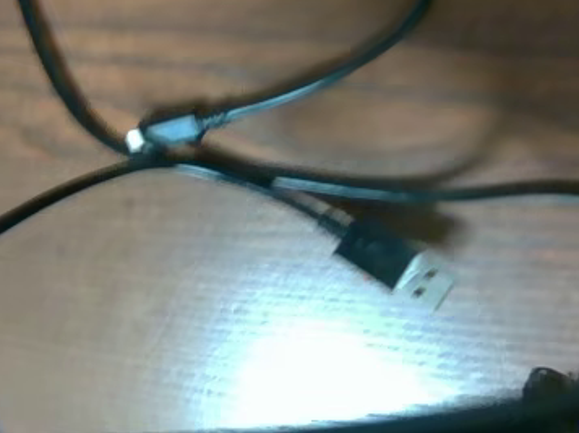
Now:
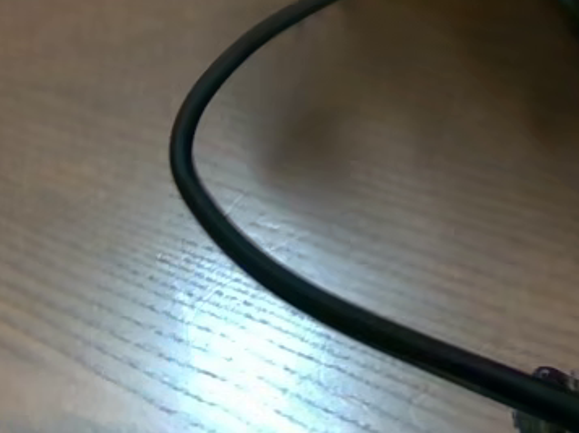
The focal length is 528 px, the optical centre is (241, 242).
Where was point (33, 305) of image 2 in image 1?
out of view
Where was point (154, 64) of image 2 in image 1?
out of view
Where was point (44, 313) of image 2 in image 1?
out of view
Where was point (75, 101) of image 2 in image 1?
out of view
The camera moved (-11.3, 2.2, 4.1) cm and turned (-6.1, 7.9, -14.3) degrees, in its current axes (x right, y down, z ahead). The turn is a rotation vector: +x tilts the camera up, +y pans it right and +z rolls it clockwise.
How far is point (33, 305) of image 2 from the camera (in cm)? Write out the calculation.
Same point in image 1: out of view, so can't triangulate
Depth by eye ≈ 20.3 cm
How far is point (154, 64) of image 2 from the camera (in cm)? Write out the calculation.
Same point in image 1: out of view, so can't triangulate
Depth by eye ≈ 17.0 cm
